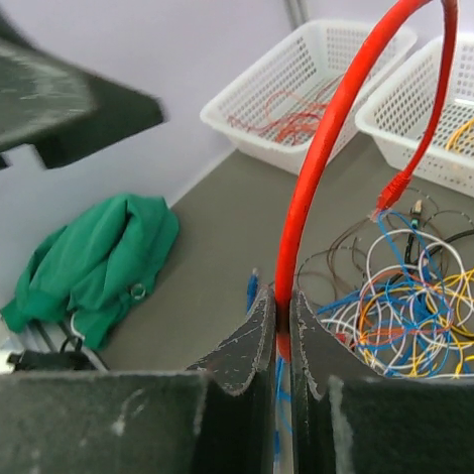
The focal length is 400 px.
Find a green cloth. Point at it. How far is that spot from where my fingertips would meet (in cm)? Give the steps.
Where the fingertips would meet: at (285, 299), depth ≈ 14.9 cm
Green cloth: at (97, 266), depth ≈ 57.6 cm
Ahead = object depth - fingertip depth = 57.6 - 14.9 = 42.7 cm
Right of the fingertips ≈ -28.6 cm
Down from the fingertips ≈ 1.1 cm
Distance = √(ahead² + right² + down²) = √(42.7² + (-28.6)² + 1.1²) = 51.4 cm
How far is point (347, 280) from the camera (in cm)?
54.5
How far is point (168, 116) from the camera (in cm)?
74.2
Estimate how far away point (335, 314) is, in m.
0.514
